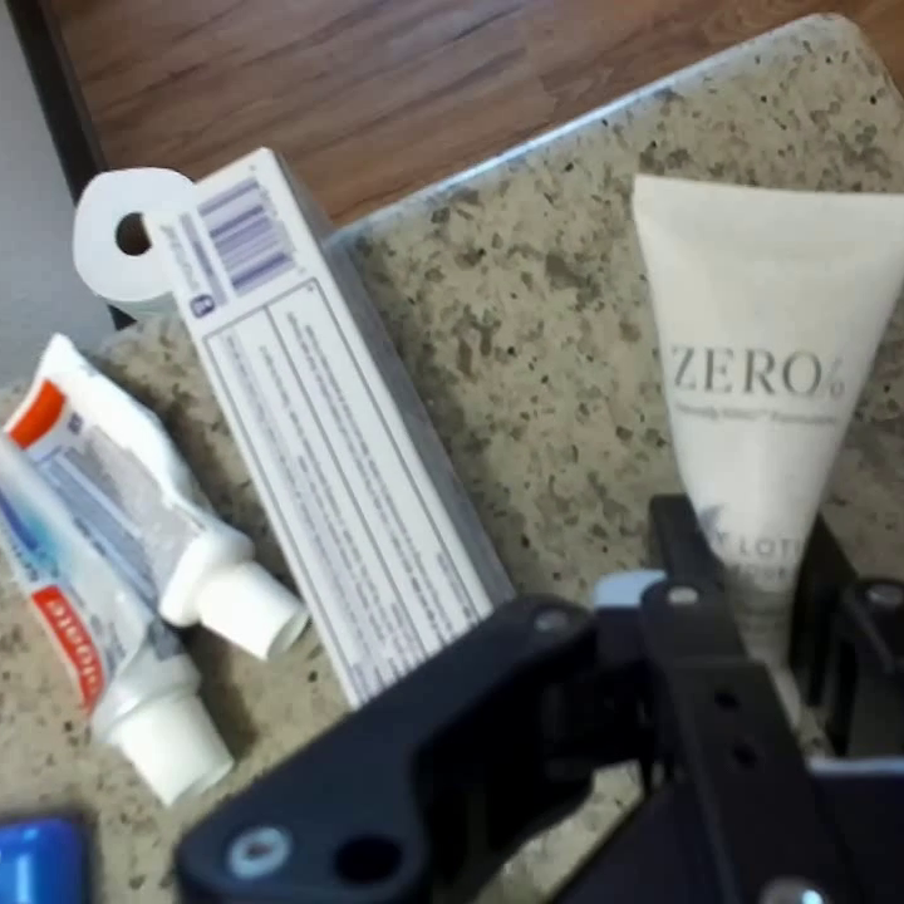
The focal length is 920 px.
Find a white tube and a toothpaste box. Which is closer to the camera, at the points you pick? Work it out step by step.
White tube: pixel (87, 431), depth ≈ 22.4 cm
Toothpaste box: pixel (394, 563), depth ≈ 18.8 cm
Comparison: 18.8 < 22.4
Answer: toothpaste box
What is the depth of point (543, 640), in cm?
11.5
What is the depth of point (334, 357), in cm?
19.9
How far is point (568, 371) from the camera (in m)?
0.223
